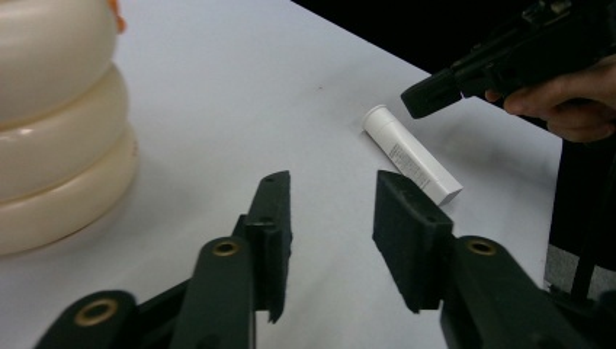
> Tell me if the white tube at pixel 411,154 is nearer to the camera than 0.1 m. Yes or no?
no
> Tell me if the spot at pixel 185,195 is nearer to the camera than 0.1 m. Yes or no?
no
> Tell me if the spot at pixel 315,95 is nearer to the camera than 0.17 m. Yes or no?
no
